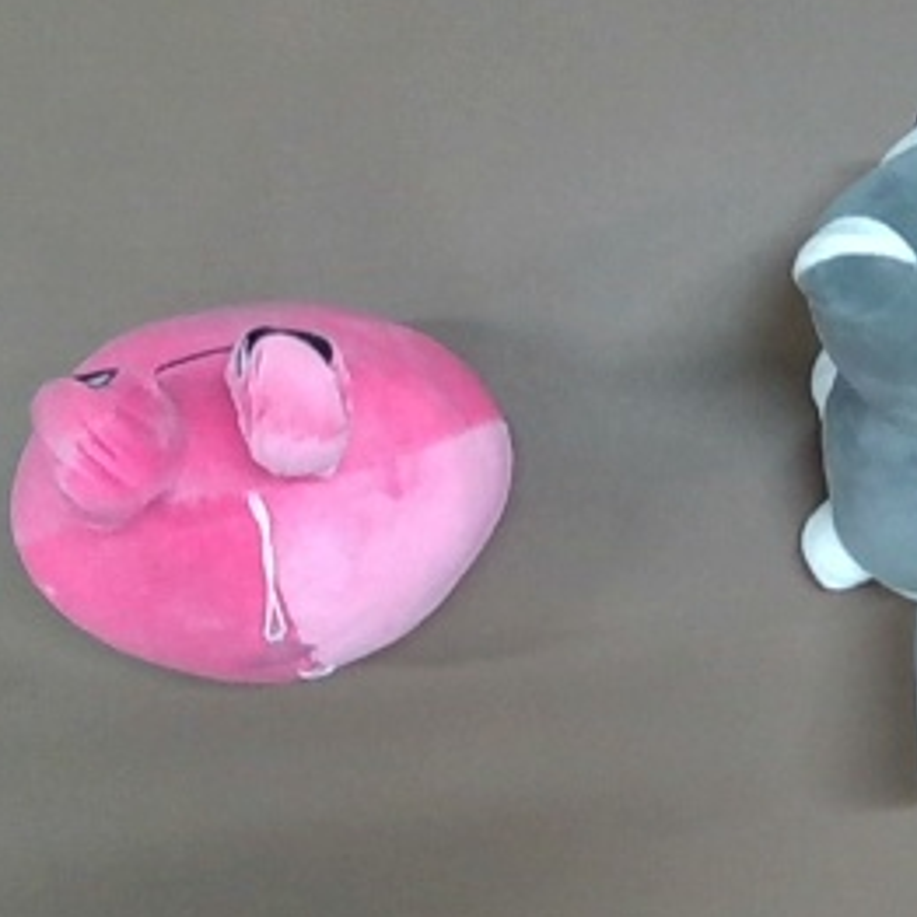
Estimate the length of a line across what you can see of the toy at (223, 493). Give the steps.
Actual size ≈ 18.0 cm
Edge pixels: (15, 493), (505, 493)
Apparent size = 505 - 15 = 490 px
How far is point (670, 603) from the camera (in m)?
0.62
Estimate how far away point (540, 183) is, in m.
0.61
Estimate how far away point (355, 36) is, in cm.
60.3
